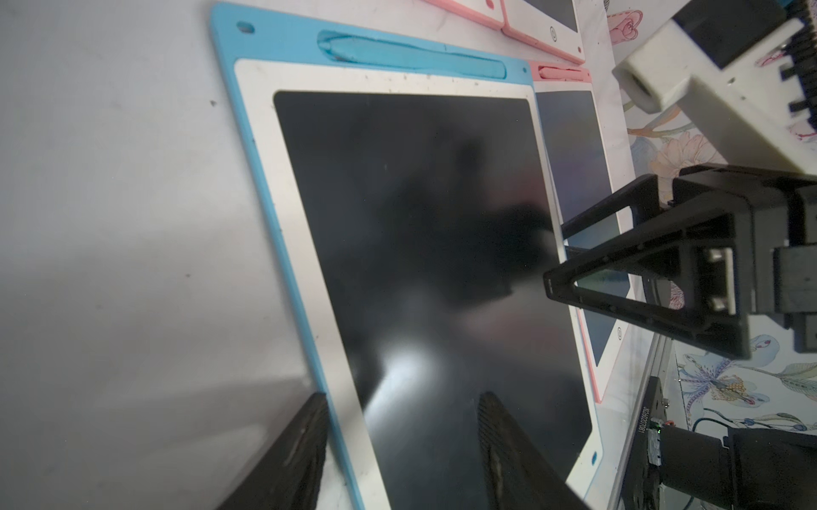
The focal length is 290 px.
Shift the hand to face the pink-edged tablet seen at [540, 22]: how much over and up or down?
Answer:
11.7 centimeters right; 14.0 centimeters up
Determine the axial distance between the fingertips and the pink-edged tablet seen at [540, 22].
Answer:
24.0 centimeters
